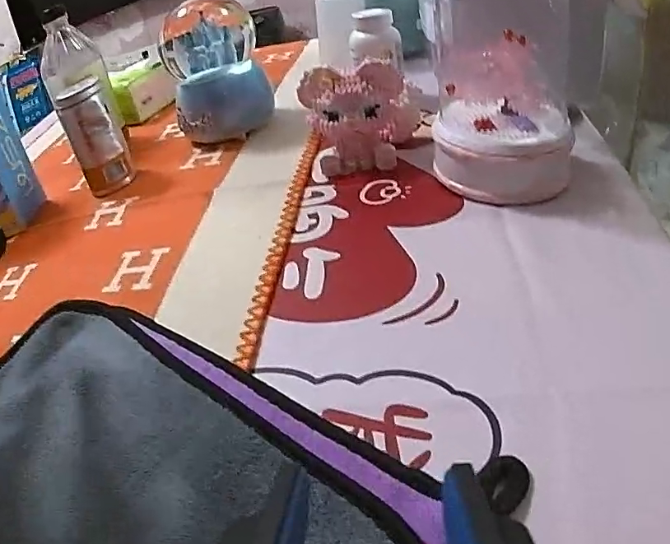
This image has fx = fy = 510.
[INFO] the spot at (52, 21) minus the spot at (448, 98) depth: 10.8 cm
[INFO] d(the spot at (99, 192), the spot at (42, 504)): 34.2 cm
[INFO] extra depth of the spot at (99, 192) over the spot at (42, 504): 26.8 cm
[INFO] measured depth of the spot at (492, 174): 32.3 cm
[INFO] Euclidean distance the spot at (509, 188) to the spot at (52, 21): 50.5 cm
